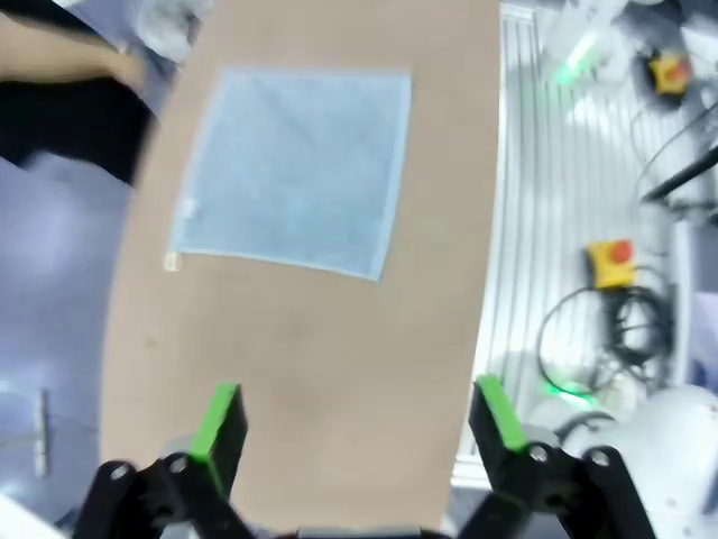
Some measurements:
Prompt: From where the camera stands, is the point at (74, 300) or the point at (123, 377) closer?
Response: the point at (123, 377)

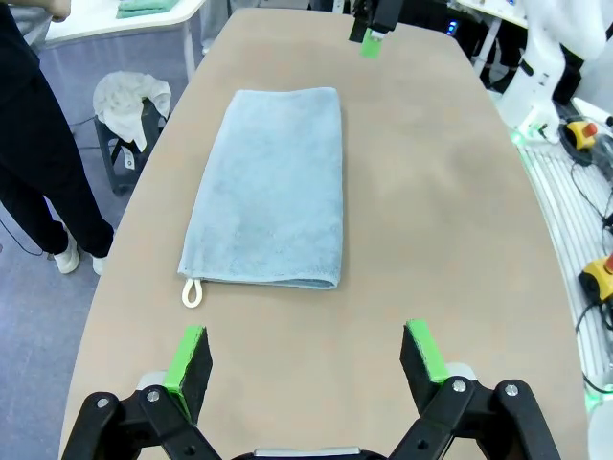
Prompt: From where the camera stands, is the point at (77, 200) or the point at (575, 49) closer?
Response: the point at (575, 49)

